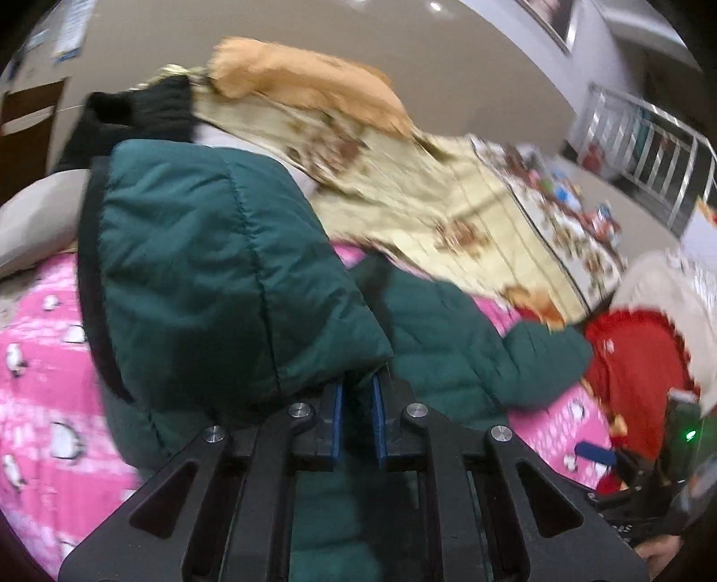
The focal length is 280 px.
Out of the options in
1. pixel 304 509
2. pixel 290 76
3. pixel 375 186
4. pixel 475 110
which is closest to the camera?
pixel 304 509

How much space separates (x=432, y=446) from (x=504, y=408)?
339 millimetres

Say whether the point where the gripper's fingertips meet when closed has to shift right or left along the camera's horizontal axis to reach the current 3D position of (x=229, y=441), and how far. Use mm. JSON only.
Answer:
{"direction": "left", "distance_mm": 32}

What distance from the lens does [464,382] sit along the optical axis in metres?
0.33

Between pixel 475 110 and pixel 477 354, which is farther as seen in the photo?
pixel 475 110

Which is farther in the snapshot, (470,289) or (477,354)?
(470,289)

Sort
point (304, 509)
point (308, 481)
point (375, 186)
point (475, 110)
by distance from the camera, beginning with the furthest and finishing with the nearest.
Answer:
point (475, 110) → point (375, 186) → point (308, 481) → point (304, 509)

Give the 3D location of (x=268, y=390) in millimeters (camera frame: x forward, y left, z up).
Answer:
(84, 28, -32)

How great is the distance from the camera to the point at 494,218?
3.042 feet

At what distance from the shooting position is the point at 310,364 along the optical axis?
0.09 meters

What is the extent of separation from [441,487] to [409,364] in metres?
0.28

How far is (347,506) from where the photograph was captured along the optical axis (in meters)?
0.18

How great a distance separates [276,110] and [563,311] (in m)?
1.06

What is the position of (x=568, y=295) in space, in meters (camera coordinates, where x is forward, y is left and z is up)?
(0.679, -0.671, -0.009)

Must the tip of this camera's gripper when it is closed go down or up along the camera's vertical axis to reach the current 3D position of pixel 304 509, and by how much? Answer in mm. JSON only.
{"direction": "down", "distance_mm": 143}

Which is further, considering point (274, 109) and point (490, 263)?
point (490, 263)

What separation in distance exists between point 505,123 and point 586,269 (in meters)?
1.02

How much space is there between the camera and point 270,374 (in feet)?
0.28

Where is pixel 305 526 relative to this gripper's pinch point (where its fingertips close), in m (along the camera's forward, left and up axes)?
(0.029, 0.039, -0.153)

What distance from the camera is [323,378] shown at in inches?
3.38

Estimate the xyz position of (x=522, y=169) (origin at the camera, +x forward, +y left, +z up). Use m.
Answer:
(1.021, -0.782, 0.577)

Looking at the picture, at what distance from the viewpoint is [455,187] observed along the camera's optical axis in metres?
1.02

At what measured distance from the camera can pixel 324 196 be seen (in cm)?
81.7

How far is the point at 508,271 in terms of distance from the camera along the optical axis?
84.1 cm

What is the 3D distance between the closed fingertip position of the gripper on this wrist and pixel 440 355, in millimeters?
241

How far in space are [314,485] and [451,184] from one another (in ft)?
3.60

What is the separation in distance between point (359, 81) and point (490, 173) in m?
0.63
